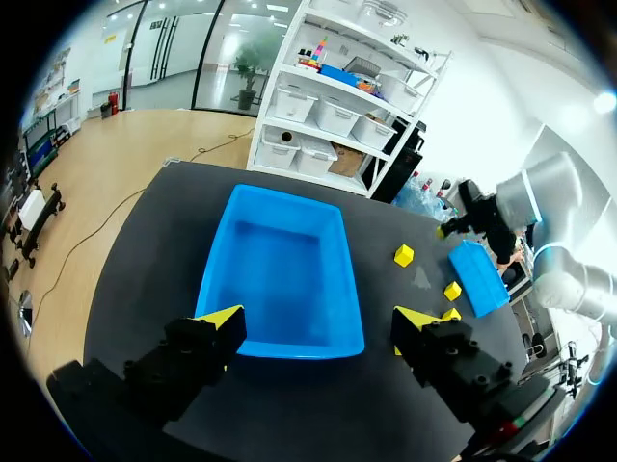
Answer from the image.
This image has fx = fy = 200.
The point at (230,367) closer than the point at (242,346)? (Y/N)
N

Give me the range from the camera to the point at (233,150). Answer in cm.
179.8

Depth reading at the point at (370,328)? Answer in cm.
28.4

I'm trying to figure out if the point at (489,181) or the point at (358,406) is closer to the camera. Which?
point at (358,406)

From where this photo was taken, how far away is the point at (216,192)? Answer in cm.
35.1

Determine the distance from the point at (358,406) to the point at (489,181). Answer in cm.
388.6

